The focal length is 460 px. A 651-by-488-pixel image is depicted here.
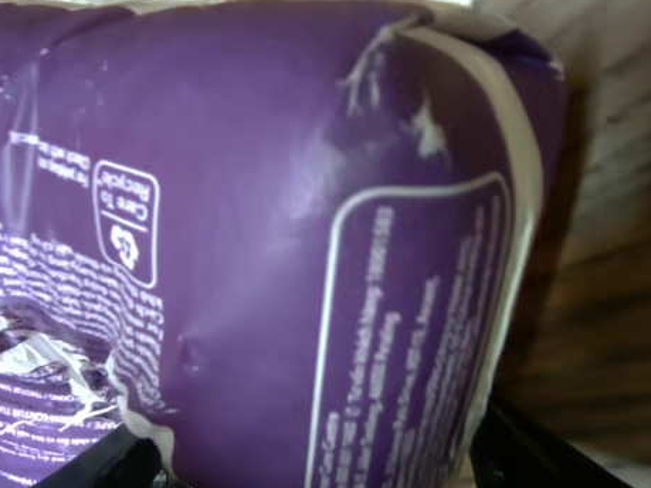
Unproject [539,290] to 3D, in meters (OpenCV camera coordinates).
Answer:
(0.039, 0.008, 0.083)

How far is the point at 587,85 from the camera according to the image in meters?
0.070

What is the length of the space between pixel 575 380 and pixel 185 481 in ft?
0.231

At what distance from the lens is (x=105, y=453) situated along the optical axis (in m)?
0.066

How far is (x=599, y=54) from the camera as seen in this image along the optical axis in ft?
0.222

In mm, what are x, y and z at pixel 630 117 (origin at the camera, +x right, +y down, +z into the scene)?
(46, -19, 68)

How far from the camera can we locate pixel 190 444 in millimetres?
68

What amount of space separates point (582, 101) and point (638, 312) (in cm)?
3.6

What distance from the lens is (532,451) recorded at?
0.067 metres

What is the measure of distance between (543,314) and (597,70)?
0.042 metres

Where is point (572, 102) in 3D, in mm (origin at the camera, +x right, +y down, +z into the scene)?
(39, -22, 71)

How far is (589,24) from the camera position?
0.221ft

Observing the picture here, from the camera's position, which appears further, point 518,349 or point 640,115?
point 518,349

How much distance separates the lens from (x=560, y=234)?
0.078 metres

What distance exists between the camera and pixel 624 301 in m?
0.076

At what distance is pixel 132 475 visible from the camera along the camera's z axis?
6.7cm

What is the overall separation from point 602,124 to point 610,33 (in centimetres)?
1.3

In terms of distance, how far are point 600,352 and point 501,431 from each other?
2.3 cm

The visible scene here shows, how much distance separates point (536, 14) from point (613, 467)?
0.268ft
